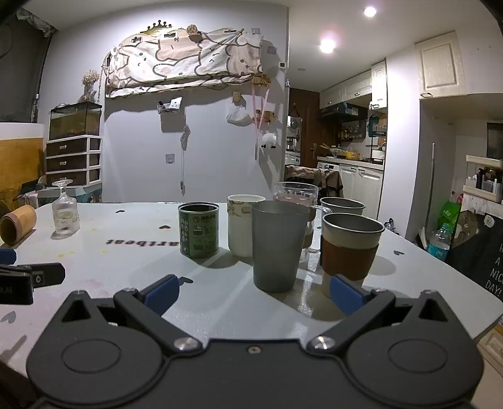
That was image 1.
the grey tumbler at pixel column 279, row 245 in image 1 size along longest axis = 126mm
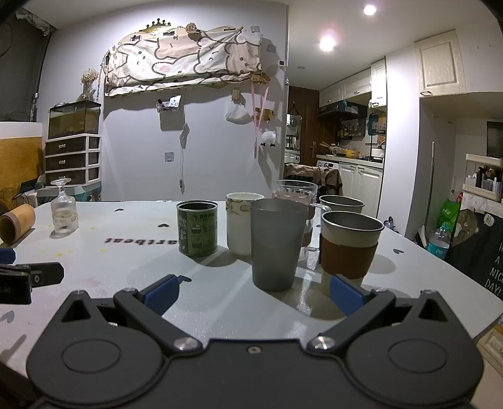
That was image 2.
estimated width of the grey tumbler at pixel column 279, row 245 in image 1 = 63mm
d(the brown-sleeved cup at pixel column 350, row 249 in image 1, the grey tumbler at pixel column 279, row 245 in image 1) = 85mm
